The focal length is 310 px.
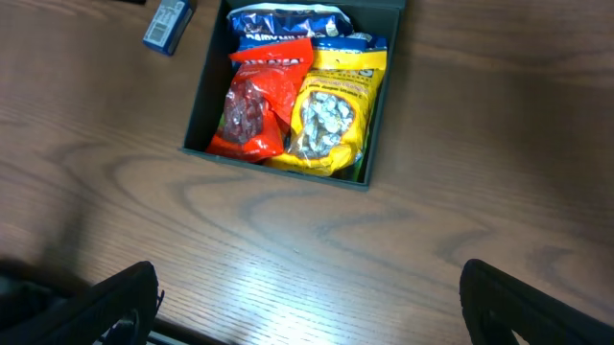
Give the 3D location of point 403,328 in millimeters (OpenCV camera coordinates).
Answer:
(109, 173, 340)

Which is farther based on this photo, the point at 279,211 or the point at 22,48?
the point at 22,48

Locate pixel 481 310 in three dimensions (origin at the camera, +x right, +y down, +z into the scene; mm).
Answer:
(48, 38, 84)

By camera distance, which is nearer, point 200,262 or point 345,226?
point 345,226

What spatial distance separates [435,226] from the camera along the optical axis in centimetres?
34.7

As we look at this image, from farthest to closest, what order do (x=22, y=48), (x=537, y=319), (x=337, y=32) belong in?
(x=22, y=48), (x=337, y=32), (x=537, y=319)

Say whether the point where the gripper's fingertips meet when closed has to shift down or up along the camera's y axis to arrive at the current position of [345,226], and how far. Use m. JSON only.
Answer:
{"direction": "down", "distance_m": 0.030}

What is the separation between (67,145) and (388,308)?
0.488 meters

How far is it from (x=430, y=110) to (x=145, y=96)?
0.380 metres

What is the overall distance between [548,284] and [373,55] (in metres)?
0.302

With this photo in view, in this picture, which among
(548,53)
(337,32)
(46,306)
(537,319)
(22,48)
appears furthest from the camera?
(22,48)

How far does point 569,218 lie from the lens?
325mm

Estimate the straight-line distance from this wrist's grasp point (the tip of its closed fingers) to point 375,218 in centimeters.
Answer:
27.8

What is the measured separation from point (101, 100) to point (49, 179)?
0.451ft

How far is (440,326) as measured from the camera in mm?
334

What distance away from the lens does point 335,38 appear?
338 mm

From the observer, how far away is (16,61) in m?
0.485

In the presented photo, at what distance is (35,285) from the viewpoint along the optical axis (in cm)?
40.3

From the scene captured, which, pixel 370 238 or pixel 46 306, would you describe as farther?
pixel 46 306

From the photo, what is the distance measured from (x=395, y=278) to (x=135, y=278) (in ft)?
1.035

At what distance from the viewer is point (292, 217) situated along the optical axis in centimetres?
37.7

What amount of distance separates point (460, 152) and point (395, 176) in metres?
0.076

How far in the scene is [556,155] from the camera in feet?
1.096

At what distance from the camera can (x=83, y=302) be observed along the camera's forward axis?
6.9 cm

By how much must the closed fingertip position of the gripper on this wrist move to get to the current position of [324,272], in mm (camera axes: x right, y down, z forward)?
(24, 84, 267)

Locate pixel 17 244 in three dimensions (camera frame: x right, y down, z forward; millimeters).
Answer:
(-409, 106, 441)

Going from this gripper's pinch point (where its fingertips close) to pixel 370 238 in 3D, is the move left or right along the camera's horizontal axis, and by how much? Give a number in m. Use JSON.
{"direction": "right", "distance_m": 0.077}
